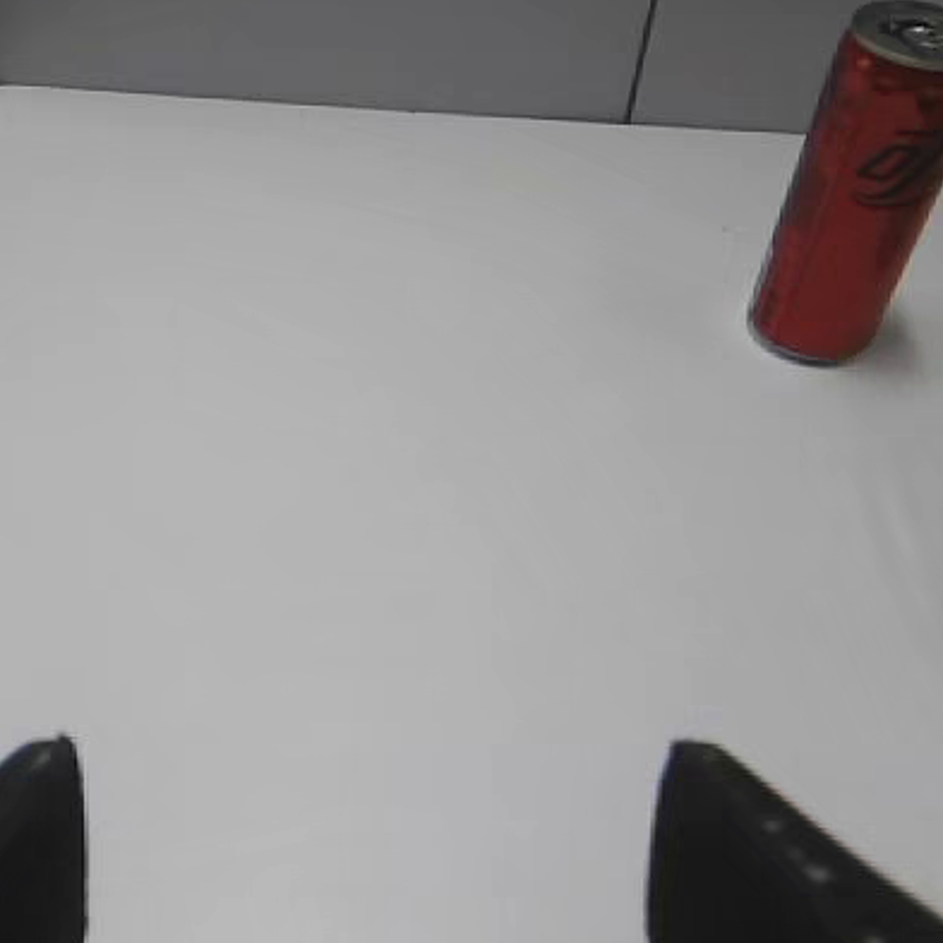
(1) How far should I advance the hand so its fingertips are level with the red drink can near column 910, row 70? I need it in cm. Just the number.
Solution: 36.1
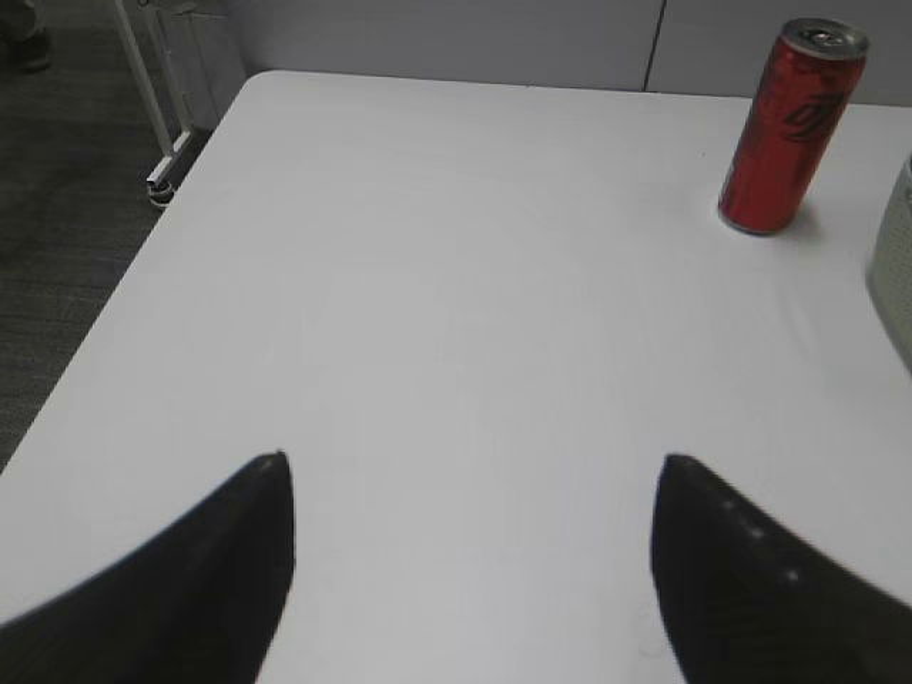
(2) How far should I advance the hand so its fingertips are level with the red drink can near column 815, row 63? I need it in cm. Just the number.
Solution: 36.0
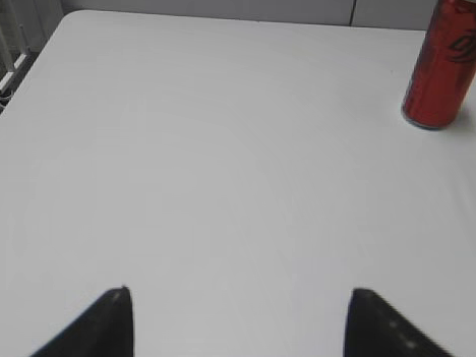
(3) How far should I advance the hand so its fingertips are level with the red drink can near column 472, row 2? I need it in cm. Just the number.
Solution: 35.8
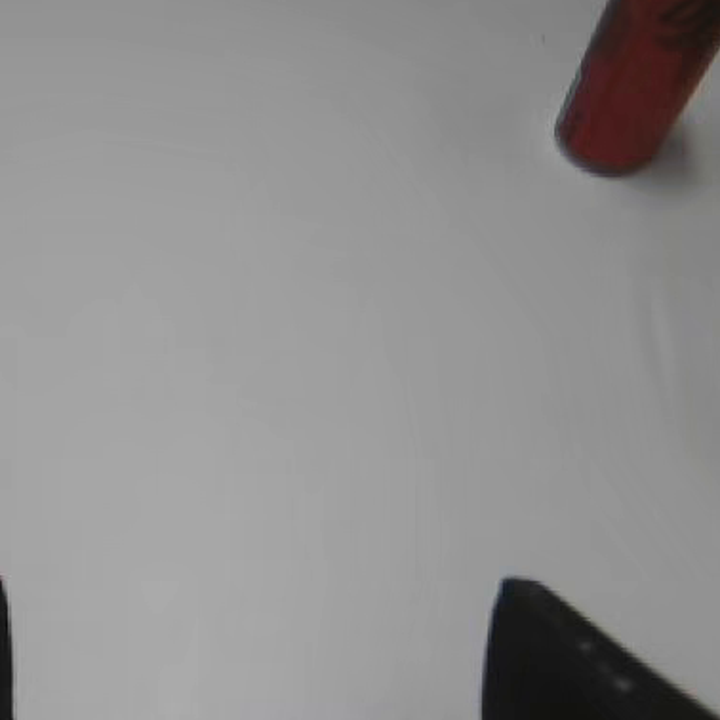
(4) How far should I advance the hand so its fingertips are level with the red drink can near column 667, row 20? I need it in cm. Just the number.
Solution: 35.5
